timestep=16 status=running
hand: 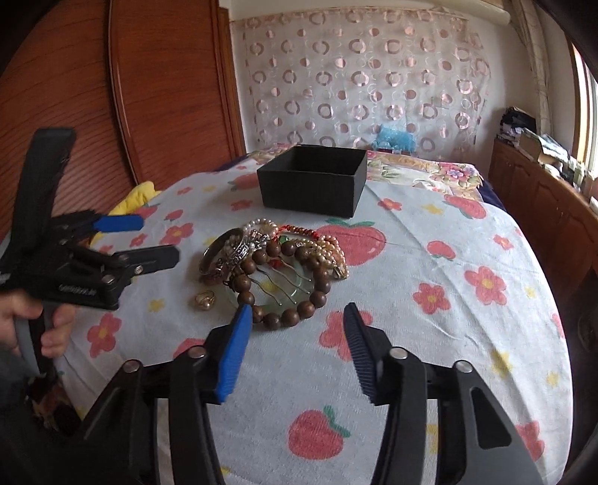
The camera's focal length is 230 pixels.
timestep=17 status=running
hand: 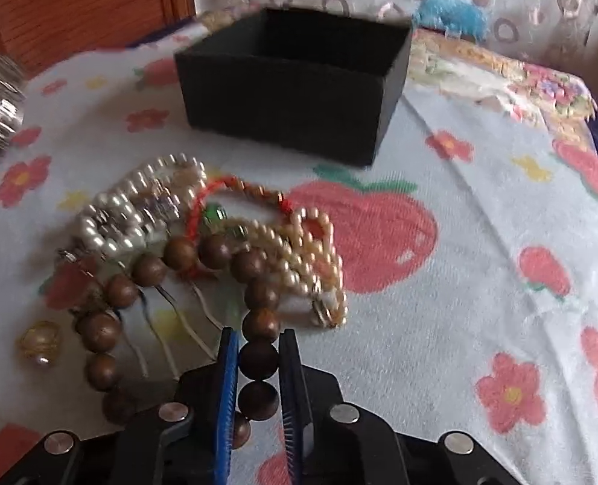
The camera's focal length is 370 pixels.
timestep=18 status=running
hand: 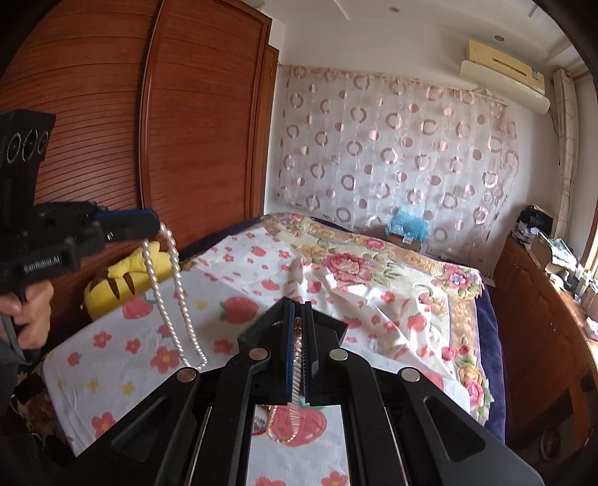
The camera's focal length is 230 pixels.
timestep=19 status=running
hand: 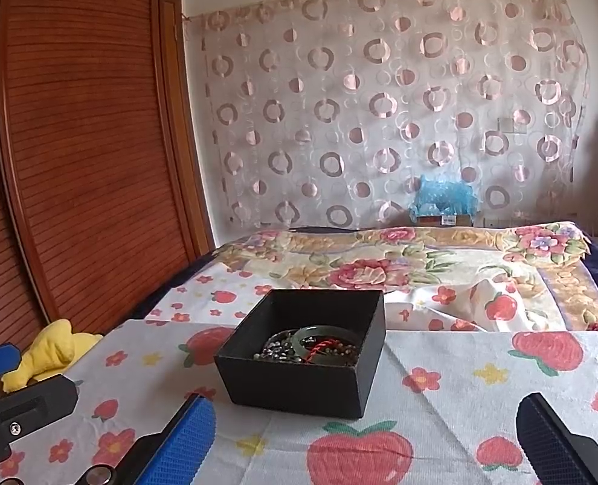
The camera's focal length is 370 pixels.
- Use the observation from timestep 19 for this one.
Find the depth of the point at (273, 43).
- 2009 millimeters
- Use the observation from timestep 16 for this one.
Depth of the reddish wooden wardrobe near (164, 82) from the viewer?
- 726 millimeters
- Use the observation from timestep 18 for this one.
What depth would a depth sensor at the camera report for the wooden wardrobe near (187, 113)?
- 798 millimeters
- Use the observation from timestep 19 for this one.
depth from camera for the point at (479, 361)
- 309 millimeters
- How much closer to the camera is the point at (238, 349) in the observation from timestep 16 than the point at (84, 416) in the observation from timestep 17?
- 28 millimeters
